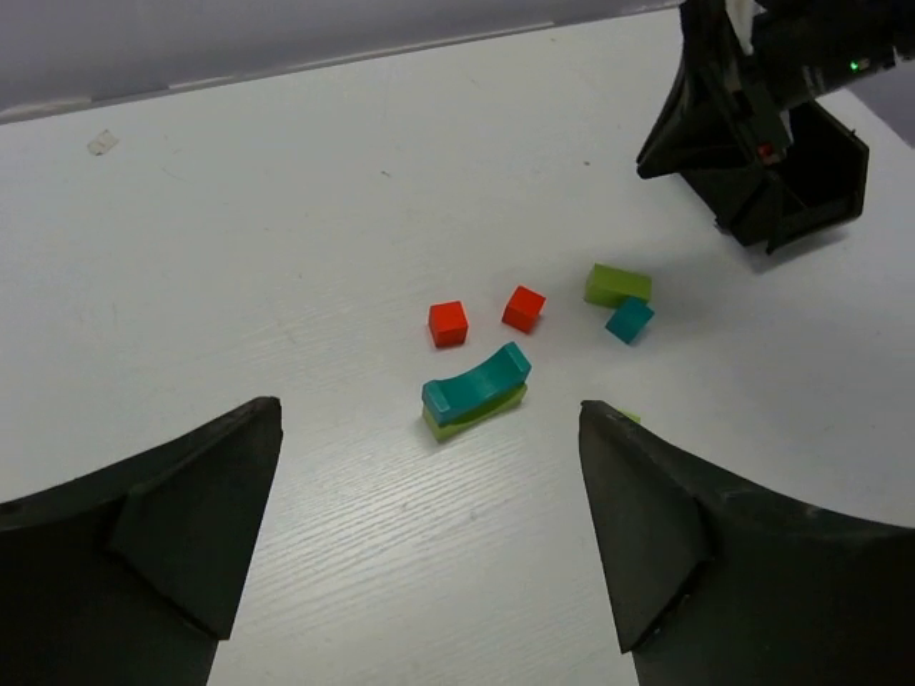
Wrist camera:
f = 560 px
Q: What's the distance from the claw tips to the lime bar seen at (509, 400)?
A: 28.1 cm
